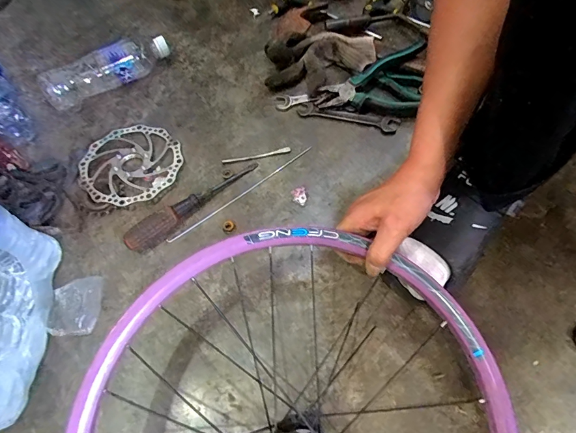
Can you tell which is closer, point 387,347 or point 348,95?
point 387,347

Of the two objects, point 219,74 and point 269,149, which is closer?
point 269,149

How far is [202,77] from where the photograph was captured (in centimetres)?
65.2

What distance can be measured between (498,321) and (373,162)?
26.3cm

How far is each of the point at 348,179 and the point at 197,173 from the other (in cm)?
22.9

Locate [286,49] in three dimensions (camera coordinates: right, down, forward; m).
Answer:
(-0.003, -0.284, 0.630)

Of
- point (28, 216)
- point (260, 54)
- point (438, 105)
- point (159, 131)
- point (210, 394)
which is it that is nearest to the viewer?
point (438, 105)

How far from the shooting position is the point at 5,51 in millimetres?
686

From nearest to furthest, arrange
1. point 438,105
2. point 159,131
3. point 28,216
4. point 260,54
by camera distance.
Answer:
point 438,105
point 28,216
point 159,131
point 260,54

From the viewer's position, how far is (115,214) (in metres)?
0.532

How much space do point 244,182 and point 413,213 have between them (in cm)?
26.6

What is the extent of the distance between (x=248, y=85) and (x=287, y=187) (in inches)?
8.53

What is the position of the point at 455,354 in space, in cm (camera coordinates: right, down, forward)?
(19.5, 16.1, 43.2)

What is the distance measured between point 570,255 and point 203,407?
49.1 centimetres

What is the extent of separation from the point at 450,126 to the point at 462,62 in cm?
5.9

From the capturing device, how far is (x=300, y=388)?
0.428 meters

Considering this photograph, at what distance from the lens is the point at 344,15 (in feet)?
2.179

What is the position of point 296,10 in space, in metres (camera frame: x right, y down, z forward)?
(0.016, -0.377, 0.675)

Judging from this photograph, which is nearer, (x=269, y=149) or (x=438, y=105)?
(x=438, y=105)

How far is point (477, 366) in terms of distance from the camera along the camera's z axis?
1.271 feet

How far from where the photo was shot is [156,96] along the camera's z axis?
63.6 centimetres

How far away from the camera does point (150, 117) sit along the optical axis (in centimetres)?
61.3

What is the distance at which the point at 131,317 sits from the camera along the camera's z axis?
34.9 cm
